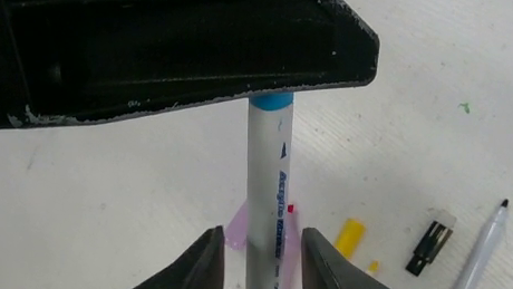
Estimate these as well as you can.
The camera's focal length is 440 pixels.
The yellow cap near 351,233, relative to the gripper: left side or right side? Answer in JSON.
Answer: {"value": "right"}
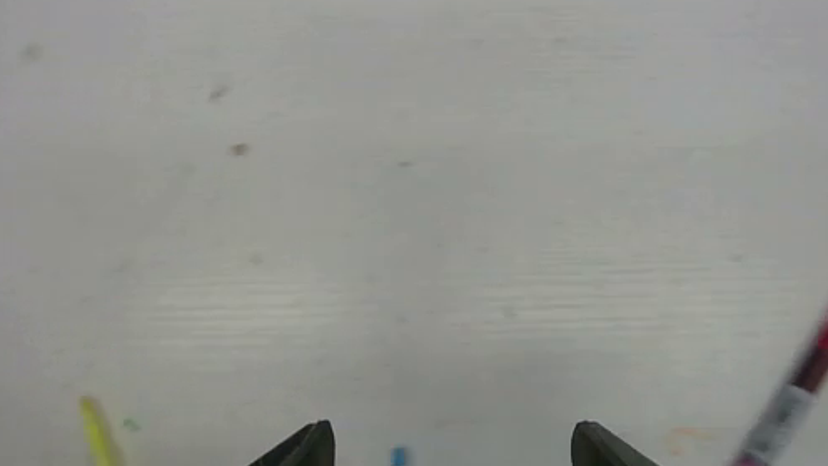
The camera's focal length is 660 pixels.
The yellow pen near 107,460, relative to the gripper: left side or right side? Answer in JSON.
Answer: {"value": "left"}
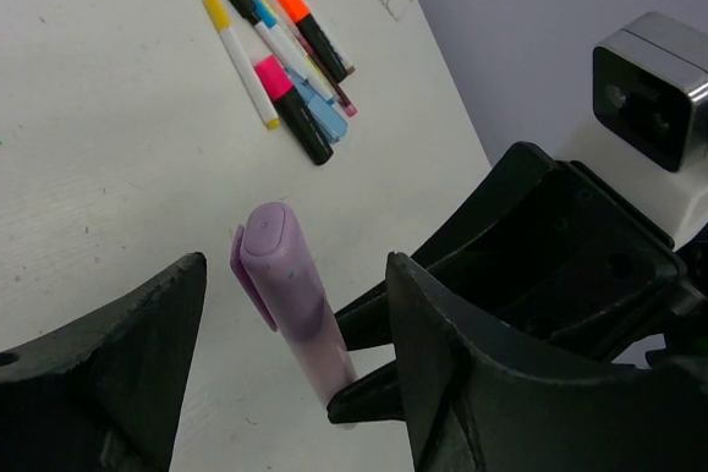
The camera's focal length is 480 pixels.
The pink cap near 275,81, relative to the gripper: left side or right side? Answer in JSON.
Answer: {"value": "left"}
